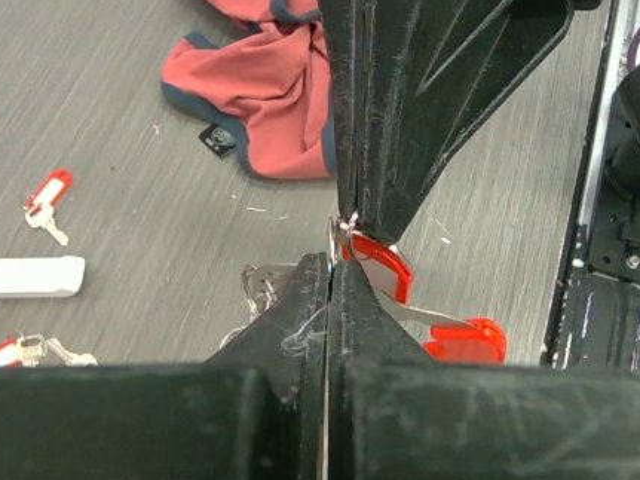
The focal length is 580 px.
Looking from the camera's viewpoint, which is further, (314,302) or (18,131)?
(18,131)

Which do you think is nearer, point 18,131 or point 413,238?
point 413,238

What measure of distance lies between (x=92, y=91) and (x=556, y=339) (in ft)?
1.629

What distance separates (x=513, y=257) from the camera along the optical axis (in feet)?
1.614

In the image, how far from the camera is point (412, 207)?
0.478 ft

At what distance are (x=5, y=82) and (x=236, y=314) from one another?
0.362m

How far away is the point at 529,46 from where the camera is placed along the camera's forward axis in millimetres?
150

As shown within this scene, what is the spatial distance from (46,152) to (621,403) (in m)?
0.609

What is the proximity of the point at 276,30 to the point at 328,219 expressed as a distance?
18.3 cm

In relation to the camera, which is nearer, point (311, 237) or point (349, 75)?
point (349, 75)

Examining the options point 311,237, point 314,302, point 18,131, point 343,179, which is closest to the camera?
point 314,302

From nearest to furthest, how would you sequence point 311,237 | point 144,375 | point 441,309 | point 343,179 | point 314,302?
point 144,375 < point 314,302 < point 343,179 < point 441,309 < point 311,237

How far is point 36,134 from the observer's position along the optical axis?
574mm

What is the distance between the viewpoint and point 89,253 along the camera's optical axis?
1.705 ft

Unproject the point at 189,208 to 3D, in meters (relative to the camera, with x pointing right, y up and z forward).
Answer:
(-0.118, 0.029, 0.530)

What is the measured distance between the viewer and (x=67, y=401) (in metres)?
0.035

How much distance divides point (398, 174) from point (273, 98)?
428 mm

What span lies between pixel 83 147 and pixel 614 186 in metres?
0.491

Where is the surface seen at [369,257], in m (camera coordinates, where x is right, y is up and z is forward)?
(0.013, -0.004, 0.153)

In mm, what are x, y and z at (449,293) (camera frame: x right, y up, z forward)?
(107, -44, 484)

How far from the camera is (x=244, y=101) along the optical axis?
538mm

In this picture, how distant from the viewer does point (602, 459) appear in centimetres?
3.2

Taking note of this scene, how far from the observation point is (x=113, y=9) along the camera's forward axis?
0.634m
